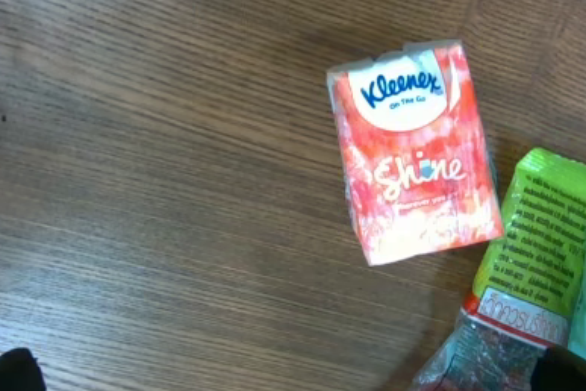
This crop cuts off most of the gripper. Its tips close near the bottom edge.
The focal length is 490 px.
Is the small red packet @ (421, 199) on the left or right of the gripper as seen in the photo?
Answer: right
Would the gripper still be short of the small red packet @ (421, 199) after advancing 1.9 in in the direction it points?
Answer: yes
